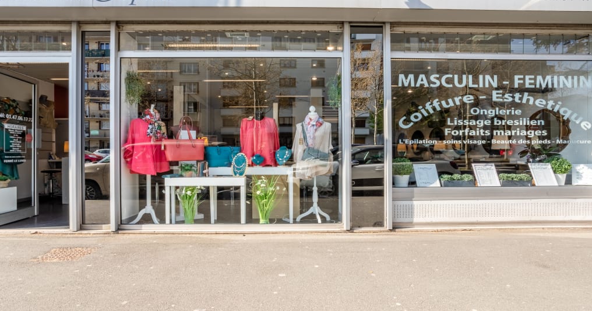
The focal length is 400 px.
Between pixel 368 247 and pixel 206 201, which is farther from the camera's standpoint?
pixel 206 201

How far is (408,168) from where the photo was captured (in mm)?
6301

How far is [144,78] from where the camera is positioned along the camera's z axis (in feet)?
20.2

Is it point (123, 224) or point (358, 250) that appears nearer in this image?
point (358, 250)

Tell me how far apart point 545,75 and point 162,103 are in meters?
6.27

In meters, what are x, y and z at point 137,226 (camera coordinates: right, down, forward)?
(-2.42, 1.07, 6.02)

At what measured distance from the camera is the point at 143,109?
627 cm

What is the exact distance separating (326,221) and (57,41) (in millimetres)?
4877

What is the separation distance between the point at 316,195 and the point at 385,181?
3.62ft

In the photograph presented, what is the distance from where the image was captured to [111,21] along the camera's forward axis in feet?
19.0

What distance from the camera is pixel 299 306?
335cm

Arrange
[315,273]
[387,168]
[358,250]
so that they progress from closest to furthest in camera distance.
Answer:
[315,273]
[358,250]
[387,168]

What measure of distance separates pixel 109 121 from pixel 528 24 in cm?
655

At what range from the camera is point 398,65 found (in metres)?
6.15

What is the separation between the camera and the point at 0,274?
407 cm

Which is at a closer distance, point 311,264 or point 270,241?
point 311,264

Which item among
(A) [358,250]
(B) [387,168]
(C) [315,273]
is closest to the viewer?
(C) [315,273]

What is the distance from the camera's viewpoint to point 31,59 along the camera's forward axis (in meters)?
5.82

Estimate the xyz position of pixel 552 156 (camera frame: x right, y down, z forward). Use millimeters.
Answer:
(4292, 19, 6639)

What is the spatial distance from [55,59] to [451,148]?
6314 mm

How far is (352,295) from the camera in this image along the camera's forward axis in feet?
11.7

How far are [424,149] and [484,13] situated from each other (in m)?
2.16

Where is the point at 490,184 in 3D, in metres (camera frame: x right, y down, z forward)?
(3.16, 0.46, 6.43)
